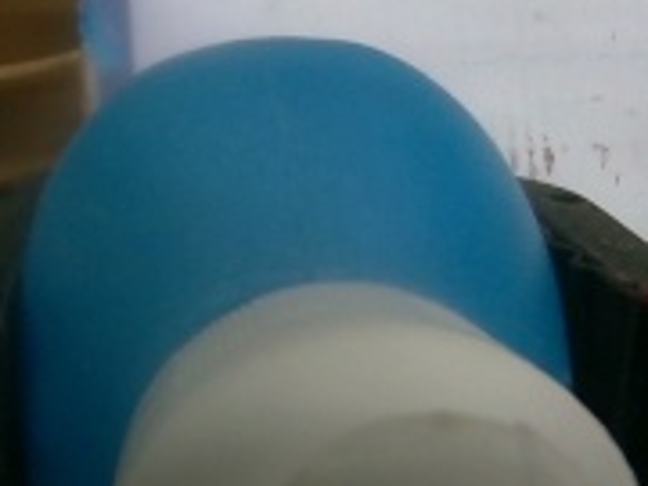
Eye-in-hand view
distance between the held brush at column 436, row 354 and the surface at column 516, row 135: Not in frame.
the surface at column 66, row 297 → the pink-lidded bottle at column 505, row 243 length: No pink-lidded bottle visible.
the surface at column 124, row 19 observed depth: 43.4 cm.
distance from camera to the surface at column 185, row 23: 47.9 cm.
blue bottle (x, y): column 282, row 232
